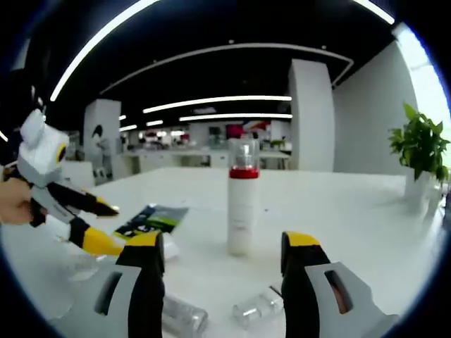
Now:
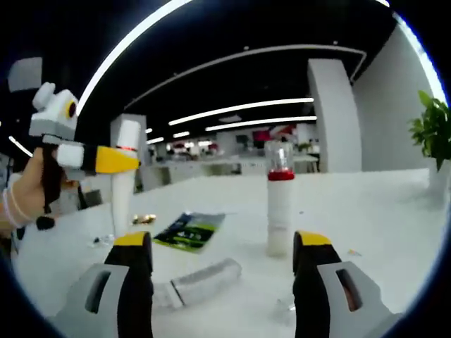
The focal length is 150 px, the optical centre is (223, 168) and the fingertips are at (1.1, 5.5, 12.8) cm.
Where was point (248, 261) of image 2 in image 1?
[208, 260]
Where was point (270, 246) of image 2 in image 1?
[230, 246]
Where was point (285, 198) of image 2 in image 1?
[246, 197]
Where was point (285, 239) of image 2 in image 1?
[244, 239]
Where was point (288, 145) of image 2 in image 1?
[254, 143]
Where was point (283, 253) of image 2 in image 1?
[243, 253]
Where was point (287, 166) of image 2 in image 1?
[251, 164]
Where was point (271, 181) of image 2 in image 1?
[233, 179]
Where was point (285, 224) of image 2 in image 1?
[244, 223]
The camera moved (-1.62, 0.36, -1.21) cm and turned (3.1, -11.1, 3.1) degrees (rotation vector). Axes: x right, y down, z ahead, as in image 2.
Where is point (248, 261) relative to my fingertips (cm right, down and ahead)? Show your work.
In image 1: (208, 260)
Lens distortion: too large to triangulate
Estimated depth ≈ 19.6 cm
Right of the camera ≈ 3.8 cm
Down from the camera ≈ 14.3 cm
Offset = (right, down, depth) - fingertips = (3.8, 14.3, 19.6) - (1.1, 5.5, 12.8) = (2.7, 8.8, 6.8) cm
Would closing now pinch that exact spot? no
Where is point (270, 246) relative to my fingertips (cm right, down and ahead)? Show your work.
In image 1: (230, 246)
Lens distortion: too large to triangulate
Estimated depth ≈ 19.1 cm
Right of the camera ≈ 7.0 cm
Down from the camera ≈ 11.5 cm
Offset = (right, down, depth) - fingertips = (7.0, 11.5, 19.1) - (1.1, 5.5, 12.8) = (5.9, 6.0, 6.3) cm
Would closing now pinch that exact spot? no
